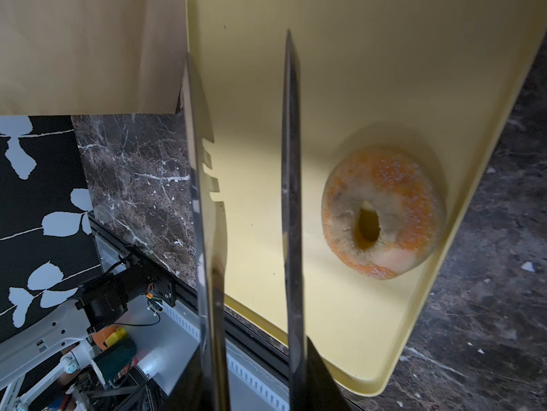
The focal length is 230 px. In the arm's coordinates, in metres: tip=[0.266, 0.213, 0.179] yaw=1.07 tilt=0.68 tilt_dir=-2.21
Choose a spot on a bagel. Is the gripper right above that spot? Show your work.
Bagel: pixel (384, 213)
Going straight down, the gripper lands at: (352, 230)
Offset right in the picture ≈ 0.020 m
Offset up in the picture ≈ 0.019 m
Picture right, in the arm's axes = (cos(yaw), sin(yaw)) = (cos(1.07), sin(1.07)) = (0.480, 0.877)
Picture up, in the arm's axes = (-sin(yaw), cos(yaw)) = (-0.877, 0.480)
Move = offset right × picture right + offset up × picture up = 0.020 × (0.480, 0.877) + 0.019 × (-0.877, 0.480) = (-0.007, 0.027) m
New position = tip + move = (0.266, 0.213) + (-0.007, 0.027) = (0.259, 0.240) m
Distance to move = √((-0.007)² + 0.027²) = 0.028 m
Lined up (within 0.02 m)? 0.028 ≥ 0.02, so no
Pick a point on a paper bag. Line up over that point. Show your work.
Paper bag: pixel (51, 53)
Going straight down, the gripper lands at: (352, 230)
Offset right in the picture ≈ -0.232 m
Offset up in the picture ≈ 0.126 m
Picture right, in the arm's axes = (cos(yaw), sin(yaw)) = (cos(1.07), sin(1.07)) = (0.480, 0.877)
Picture up, in the arm's axes = (-sin(yaw), cos(yaw)) = (-0.877, 0.480)
Move = offset right × picture right + offset up × picture up = -0.232 × (0.480, 0.877) + 0.126 × (-0.877, 0.480) = (-0.222, -0.143) m
New position = tip + move = (0.266, 0.213) + (-0.222, -0.143) = (0.044, 0.070) m
Distance to move = √((-0.222)² + (-0.143)²) = 0.264 m
Lined up before the move (within 0.02 m)? 0.264 ≥ 0.02, so no
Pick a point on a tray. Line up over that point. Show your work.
Tray: pixel (334, 89)
Going straight down, the gripper lands at: (352, 230)
Offset right in the picture ≈ -0.038 m
Offset up in the picture ≈ 0.100 m
Picture right, in the arm's axes = (cos(yaw), sin(yaw)) = (cos(1.07), sin(1.07)) = (0.480, 0.877)
Picture up, in the arm's axes = (-sin(yaw), cos(yaw)) = (-0.877, 0.480)
Move = offset right × picture right + offset up × picture up = -0.038 × (0.480, 0.877) + 0.100 × (-0.877, 0.480) = (-0.106, 0.015) m
New position = tip + move = (0.266, 0.213) + (-0.106, 0.015) = (0.160, 0.228) m
Distance to move = √((-0.106)² + 0.015²) = 0.107 m
Lined up before the move (within 0.02 m)? 0.107 ≥ 0.02, so no
